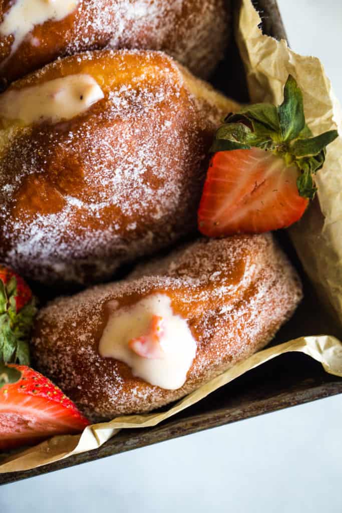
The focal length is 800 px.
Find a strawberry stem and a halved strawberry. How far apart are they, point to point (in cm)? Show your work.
Strawberry stem: pixel (278, 135), depth ≈ 24.2 cm
Halved strawberry: pixel (262, 168), depth ≈ 24.6 cm
Gap across the image ≈ 1.0 cm
Depth gap = 24.6 − 24.2 = 0.4 cm
Distance = √(gap across the image² + depth gap²) = √(1.0² + 0.4²) = 1.1 cm
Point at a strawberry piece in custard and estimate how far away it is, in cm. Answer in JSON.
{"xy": [150, 340], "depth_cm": 23.8}
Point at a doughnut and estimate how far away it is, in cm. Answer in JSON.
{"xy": [166, 324], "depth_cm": 24.0}
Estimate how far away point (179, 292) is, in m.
0.245
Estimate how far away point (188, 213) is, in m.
0.271
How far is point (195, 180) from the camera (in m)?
0.263
